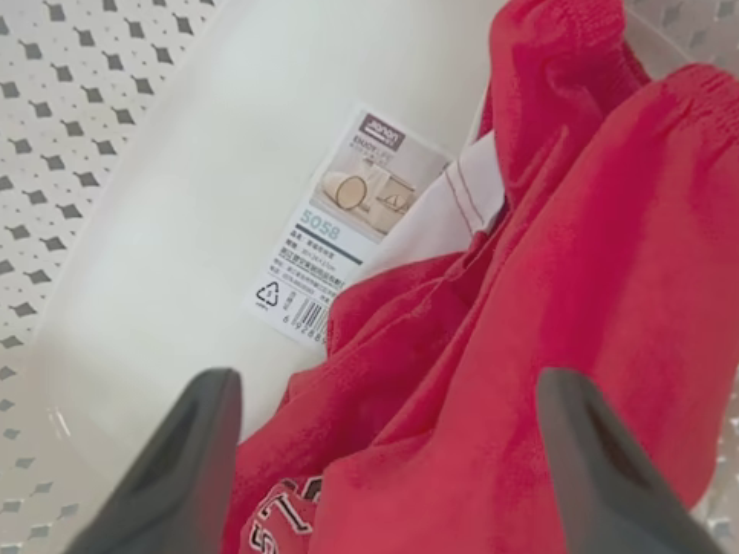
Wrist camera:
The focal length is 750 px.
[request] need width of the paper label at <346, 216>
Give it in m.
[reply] 0.033 m
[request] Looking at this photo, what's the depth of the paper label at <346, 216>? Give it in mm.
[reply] 277 mm
